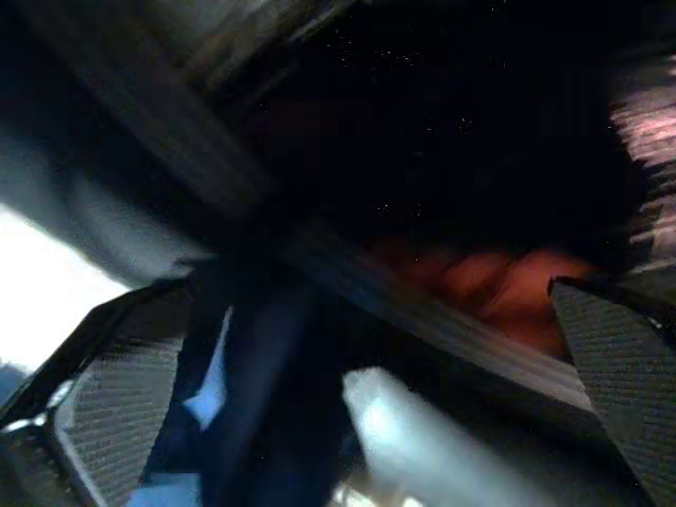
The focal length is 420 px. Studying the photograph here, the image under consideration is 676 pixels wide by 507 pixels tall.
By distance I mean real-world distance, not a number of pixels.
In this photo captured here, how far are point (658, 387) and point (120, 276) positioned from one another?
15.9 centimetres

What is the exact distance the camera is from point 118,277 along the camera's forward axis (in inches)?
5.97

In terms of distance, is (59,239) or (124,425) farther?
(59,239)

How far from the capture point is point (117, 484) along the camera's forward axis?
6.9 centimetres

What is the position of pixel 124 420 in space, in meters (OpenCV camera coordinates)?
(-0.037, 0.029, 0.071)

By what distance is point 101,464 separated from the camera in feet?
0.210

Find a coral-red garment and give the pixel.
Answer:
(475,279)

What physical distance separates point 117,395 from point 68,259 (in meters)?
0.101

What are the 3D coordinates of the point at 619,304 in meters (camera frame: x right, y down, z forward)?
(0.054, 0.010, 0.079)

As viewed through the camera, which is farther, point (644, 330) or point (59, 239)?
point (59, 239)

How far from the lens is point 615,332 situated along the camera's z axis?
80mm

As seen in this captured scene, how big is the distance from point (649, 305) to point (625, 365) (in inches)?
0.49

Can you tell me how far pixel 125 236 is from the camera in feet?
0.493

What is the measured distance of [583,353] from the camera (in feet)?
0.296

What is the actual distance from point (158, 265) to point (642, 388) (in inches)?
5.79

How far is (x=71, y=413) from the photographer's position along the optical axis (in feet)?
0.188

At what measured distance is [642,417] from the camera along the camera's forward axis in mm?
76
